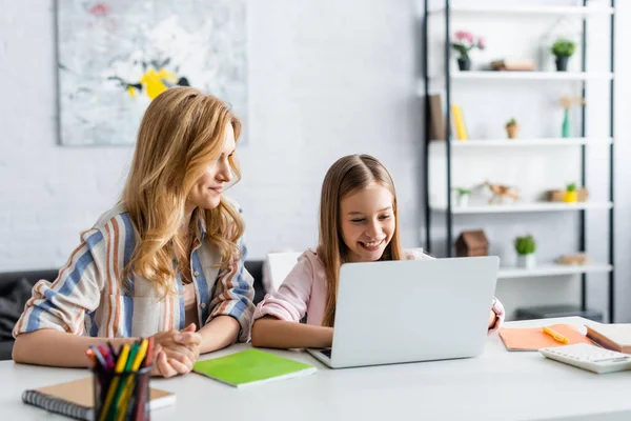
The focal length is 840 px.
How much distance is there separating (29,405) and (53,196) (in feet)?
7.75

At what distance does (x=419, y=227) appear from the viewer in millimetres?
4055

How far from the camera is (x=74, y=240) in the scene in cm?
357

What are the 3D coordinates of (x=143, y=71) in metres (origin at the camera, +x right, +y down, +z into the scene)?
(-0.74, -0.60, 3.58)

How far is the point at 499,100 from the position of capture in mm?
4102

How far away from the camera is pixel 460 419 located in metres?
1.20

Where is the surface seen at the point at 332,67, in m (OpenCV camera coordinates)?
(0.08, -0.66, 3.88)

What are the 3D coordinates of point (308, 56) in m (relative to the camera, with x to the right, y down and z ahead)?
(-0.03, -0.71, 3.84)

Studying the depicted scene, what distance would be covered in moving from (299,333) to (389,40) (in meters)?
2.58

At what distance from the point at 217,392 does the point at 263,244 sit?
249 cm

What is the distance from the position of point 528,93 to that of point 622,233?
92 cm

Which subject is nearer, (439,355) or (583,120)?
(439,355)

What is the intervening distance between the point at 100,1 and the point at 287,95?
0.90 metres

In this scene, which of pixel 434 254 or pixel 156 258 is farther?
pixel 434 254

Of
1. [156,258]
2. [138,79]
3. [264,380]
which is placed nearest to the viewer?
[264,380]

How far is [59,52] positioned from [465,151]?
6.32 ft

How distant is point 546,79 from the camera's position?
4152 mm

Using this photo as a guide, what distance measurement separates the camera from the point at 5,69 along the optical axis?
344 cm

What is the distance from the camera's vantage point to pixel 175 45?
3.61 meters

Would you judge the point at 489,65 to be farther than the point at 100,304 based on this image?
Yes

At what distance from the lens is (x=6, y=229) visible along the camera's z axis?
3471 millimetres

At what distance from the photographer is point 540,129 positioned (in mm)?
4164

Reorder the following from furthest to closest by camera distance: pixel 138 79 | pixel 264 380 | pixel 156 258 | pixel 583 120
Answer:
1. pixel 583 120
2. pixel 138 79
3. pixel 156 258
4. pixel 264 380
